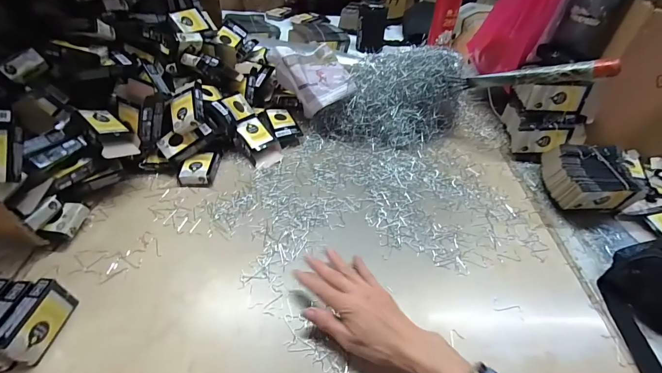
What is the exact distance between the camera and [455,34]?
95.5 cm

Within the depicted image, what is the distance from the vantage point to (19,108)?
412mm

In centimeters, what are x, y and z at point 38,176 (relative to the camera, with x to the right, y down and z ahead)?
(-39.5, -1.3, 42.1)

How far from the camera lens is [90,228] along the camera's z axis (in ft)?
1.529

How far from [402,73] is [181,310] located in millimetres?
535

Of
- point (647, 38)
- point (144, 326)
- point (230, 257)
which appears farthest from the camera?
point (647, 38)

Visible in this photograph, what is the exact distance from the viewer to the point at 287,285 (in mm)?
428

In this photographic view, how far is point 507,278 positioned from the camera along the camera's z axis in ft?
1.490

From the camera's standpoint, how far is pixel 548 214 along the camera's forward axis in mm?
538

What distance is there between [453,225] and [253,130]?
0.386 metres

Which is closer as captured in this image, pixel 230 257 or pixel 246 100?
pixel 230 257

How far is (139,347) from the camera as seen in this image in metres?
0.366

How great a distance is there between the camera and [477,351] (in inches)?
15.23

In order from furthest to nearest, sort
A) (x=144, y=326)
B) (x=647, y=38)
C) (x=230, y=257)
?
1. (x=647, y=38)
2. (x=230, y=257)
3. (x=144, y=326)

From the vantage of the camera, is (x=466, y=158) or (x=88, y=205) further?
(x=466, y=158)

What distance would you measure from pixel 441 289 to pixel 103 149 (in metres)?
0.519

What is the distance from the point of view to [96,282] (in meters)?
0.415

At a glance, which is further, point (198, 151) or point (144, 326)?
point (198, 151)

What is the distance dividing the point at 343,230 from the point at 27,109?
473 millimetres

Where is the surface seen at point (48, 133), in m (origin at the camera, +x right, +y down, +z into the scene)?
(-0.414, -0.078, 0.456)

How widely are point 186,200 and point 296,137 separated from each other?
0.234 metres

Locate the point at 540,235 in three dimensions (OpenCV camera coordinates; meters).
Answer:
(0.324, 0.075, 0.507)

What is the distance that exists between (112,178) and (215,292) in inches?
10.31
